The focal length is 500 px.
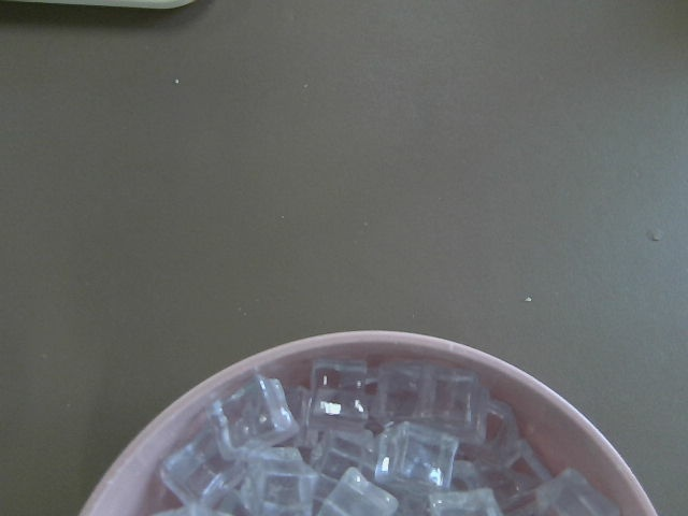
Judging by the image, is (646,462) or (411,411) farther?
(646,462)

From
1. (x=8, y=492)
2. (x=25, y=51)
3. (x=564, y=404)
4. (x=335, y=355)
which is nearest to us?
(x=564, y=404)

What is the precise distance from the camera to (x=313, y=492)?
19.0 cm

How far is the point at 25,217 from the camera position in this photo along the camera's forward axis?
26.4cm

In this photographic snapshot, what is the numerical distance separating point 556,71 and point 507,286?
13.1cm

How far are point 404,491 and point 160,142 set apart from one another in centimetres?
21.4

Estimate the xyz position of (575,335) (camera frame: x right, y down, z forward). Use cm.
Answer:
(12.4, 4.3, 26.8)

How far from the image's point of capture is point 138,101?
276mm

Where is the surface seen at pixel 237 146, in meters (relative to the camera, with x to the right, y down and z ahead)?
(-0.060, -0.061, 0.275)

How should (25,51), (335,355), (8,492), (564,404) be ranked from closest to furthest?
(564,404)
(335,355)
(8,492)
(25,51)

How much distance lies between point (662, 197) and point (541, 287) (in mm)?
90

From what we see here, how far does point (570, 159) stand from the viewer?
0.283 metres

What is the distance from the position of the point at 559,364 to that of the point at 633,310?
5.2 centimetres

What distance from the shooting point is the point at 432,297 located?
0.268 m

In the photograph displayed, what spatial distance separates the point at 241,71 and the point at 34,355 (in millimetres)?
187

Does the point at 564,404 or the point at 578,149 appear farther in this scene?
the point at 578,149

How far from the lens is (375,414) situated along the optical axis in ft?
0.649

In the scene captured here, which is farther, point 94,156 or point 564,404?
point 94,156

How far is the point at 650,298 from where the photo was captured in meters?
0.273

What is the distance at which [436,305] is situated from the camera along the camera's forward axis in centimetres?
26.7

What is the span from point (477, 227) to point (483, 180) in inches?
1.08

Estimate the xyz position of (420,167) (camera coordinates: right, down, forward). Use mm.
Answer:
(42, -50, 278)

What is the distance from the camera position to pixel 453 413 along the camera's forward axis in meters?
0.189
